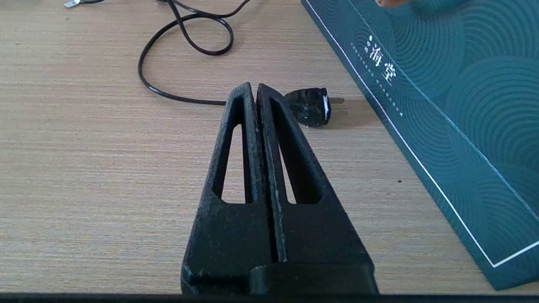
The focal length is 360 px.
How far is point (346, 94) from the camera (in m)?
0.303
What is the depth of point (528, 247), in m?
0.175
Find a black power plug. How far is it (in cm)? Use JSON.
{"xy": [311, 106], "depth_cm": 26.9}
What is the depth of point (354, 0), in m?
0.296
